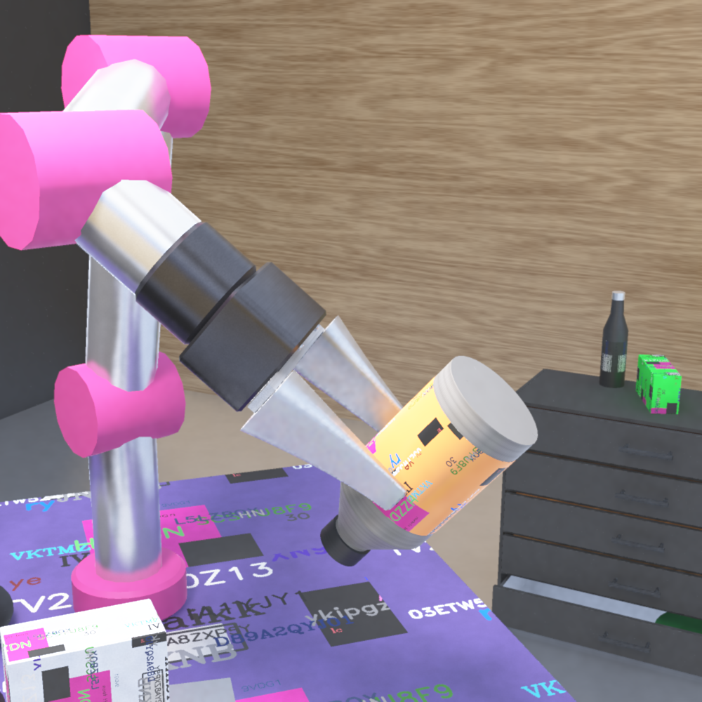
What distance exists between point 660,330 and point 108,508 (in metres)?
2.79

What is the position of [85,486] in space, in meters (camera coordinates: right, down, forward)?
(-0.847, 0.431, 3.388)

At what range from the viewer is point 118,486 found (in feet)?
2.88

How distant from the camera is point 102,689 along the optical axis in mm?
551

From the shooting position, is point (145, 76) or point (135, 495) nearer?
point (145, 76)

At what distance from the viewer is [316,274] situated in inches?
155.04

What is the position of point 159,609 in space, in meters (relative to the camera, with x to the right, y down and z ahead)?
(-0.162, 0.218, 0.898)

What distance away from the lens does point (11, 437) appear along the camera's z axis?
3808 mm

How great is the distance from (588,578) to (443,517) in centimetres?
199.3

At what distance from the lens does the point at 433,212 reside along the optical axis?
3.66 metres

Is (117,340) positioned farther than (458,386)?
Yes

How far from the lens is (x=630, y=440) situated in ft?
7.74

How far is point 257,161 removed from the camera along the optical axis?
12.925 feet

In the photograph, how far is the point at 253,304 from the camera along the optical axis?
58.0 centimetres

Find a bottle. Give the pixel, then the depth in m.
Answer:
(434, 460), 0.582 m

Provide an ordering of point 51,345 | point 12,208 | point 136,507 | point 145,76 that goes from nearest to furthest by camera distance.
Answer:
1. point 12,208
2. point 145,76
3. point 136,507
4. point 51,345

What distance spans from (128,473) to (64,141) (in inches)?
14.68

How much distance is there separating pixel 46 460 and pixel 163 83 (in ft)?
9.96
